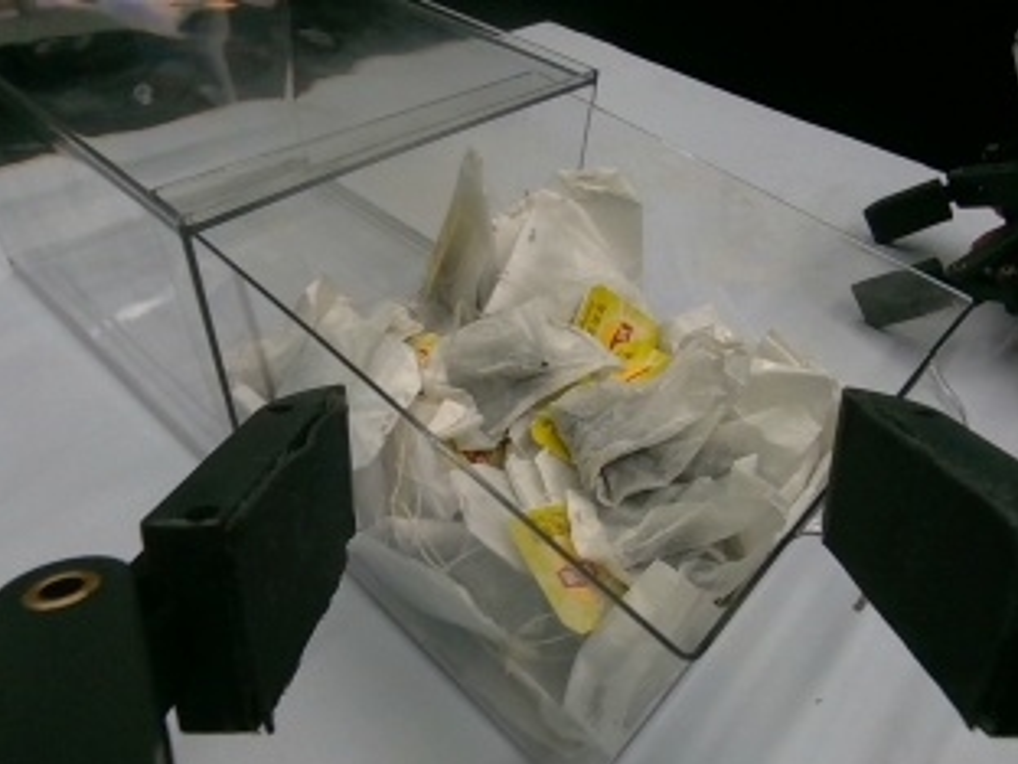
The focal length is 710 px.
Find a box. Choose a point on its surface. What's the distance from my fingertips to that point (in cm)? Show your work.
Where the fingertips would meet: at (582, 439), depth ≈ 11.4 cm
Box: at (605, 311), depth ≈ 23.8 cm
Ahead = object depth − fingertip depth = 23.8 − 11.4 = 12.4 cm
Right of the fingertips ≈ 1.8 cm
Down from the fingertips ≈ -3.5 cm
Distance = √(ahead² + right² + down²) = √(12.4² + 1.8² + (-3.5)²) = 13.0 cm
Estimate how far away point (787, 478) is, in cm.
19.0
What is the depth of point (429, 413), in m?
0.192
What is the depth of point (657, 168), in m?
0.238
